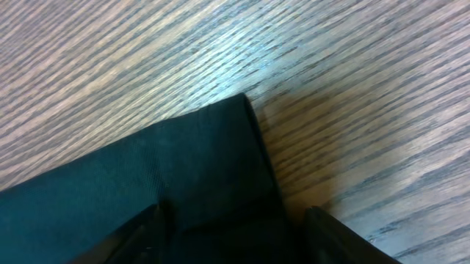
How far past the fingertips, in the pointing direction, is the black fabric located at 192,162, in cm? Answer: 1.3cm.
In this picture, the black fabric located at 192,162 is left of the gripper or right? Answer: Easy: left.
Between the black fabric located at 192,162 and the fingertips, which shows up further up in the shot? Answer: The black fabric located at 192,162 is further up in the shot.
